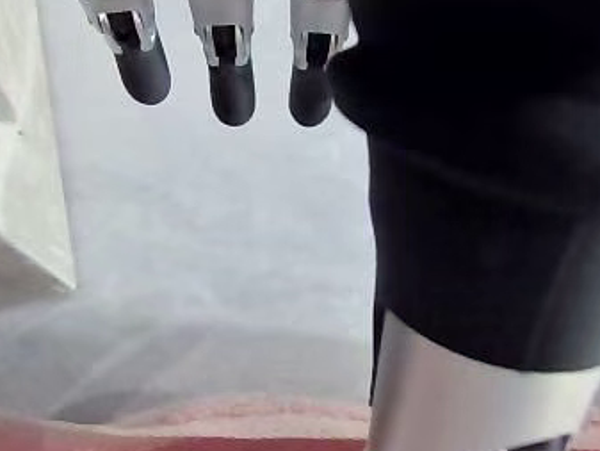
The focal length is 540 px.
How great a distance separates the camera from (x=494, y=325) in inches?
2.50

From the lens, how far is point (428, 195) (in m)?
0.06

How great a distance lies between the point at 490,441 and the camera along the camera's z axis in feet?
0.24

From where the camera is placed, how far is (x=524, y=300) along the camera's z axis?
0.06 metres

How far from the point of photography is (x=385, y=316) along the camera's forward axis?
0.252 feet

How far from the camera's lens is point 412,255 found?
0.07 meters

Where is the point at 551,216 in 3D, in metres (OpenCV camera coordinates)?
(0.026, -0.001, 0.053)

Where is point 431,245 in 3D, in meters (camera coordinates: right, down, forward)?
(0.016, 0.002, 0.063)

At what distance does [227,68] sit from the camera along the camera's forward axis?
0.560 feet

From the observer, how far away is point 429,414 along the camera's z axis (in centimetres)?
7.5

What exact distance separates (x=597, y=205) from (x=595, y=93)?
1.1 centimetres

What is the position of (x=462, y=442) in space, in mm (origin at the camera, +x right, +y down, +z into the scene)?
(23, 30, 75)

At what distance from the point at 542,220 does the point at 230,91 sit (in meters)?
0.14

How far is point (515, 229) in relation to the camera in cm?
5.5
